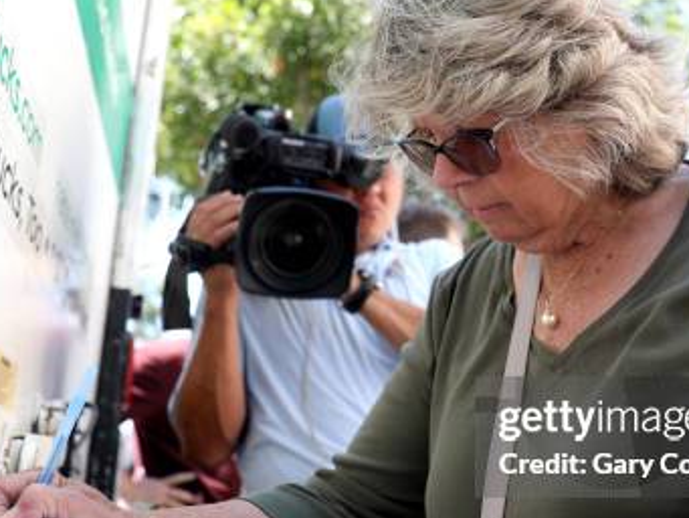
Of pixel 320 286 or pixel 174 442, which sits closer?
pixel 320 286

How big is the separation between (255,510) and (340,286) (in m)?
1.09

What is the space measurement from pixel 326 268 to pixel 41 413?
67 centimetres

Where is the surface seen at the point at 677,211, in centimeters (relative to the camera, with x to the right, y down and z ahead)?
(43, -6, 172)

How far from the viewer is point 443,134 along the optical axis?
1767mm

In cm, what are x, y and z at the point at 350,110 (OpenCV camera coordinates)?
(1, -22, 196)

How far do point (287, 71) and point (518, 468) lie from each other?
9.52m

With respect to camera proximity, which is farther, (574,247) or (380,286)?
(380,286)

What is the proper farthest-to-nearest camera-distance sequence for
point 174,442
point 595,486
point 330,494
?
point 174,442, point 330,494, point 595,486

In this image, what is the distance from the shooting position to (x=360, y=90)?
6.09 ft

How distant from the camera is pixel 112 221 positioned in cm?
356

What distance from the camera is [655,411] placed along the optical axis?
1578 millimetres

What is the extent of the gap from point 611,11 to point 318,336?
145 centimetres

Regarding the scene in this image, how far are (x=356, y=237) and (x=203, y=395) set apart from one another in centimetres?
52

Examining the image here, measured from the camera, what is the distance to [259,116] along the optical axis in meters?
3.03

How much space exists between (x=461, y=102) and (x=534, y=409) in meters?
0.40

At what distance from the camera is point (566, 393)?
5.48 feet

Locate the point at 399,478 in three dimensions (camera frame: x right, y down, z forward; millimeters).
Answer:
(80, 323, 1945)

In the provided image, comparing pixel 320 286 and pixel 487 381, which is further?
pixel 320 286

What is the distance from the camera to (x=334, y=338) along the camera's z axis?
306 centimetres

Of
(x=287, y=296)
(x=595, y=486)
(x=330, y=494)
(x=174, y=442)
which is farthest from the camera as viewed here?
(x=174, y=442)

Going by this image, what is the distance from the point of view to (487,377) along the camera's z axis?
1.80 meters

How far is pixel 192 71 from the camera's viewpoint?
11.3m
